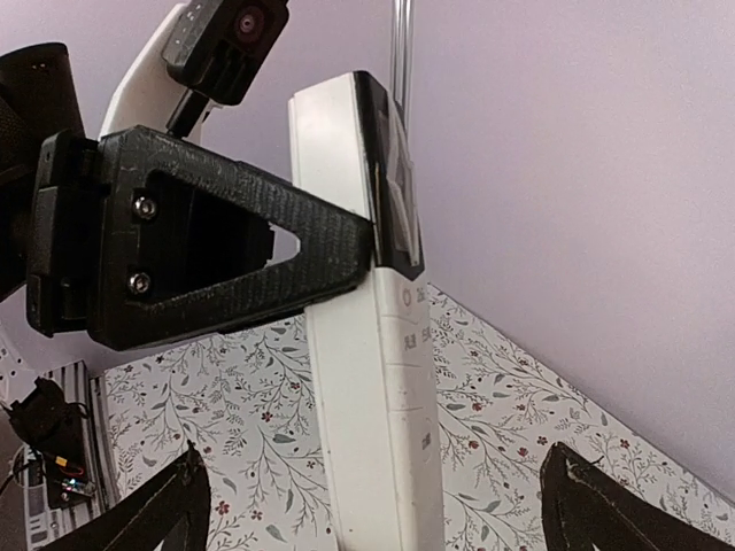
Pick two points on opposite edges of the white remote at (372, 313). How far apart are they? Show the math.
Actual size ≈ 3.1 cm
Opposite edges: (307, 320), (427, 308)
Size in pixels = √((427 − 307)² + (320 − 308)²) = 121 px
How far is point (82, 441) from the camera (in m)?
0.442
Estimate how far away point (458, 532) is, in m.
0.393
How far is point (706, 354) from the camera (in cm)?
39.6
